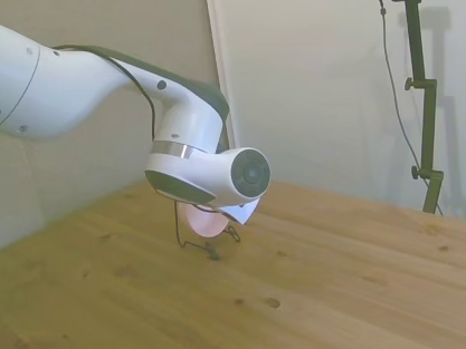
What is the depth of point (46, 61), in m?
0.471
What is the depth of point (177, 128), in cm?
63.2
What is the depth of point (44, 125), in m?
0.475
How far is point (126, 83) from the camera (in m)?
0.573
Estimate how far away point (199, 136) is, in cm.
63.3
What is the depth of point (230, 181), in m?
0.605
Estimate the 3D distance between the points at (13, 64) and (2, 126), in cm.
7.1
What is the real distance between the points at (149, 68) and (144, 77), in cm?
1.5
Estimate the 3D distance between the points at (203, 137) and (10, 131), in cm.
25.3
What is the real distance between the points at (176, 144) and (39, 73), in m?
0.217
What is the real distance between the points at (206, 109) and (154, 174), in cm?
11.9
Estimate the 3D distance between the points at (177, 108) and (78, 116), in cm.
16.9
